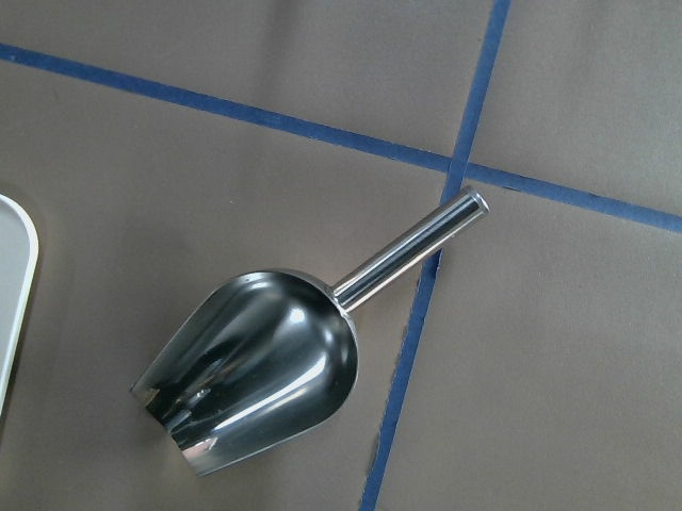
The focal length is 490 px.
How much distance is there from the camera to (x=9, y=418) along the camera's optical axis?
0.320 m

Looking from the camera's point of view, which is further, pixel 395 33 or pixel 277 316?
pixel 395 33

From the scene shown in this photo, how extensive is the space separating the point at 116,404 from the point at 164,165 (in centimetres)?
15.7

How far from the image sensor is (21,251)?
1.018 ft

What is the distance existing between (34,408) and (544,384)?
33.1cm

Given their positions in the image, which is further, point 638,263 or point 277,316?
point 638,263

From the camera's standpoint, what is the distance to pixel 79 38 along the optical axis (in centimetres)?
30.8

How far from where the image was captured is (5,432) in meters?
0.320

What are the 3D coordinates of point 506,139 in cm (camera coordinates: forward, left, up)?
(31.1, -10.4, 7.2)

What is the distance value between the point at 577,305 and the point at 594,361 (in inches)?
1.52

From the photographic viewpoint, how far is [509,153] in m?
0.311

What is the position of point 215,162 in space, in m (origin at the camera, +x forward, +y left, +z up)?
(0.312, 0.080, 0.058)

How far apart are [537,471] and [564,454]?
0.021 m

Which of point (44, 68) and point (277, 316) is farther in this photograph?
point (44, 68)

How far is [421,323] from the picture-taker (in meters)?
0.316

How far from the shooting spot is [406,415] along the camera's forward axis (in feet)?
1.049

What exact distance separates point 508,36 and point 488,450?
0.265 m

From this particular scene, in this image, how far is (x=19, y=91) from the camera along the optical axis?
12.20 inches

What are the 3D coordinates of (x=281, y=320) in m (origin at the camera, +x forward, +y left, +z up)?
(0.285, 0.035, -0.039)

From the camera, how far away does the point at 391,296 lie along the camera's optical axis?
31.6 centimetres
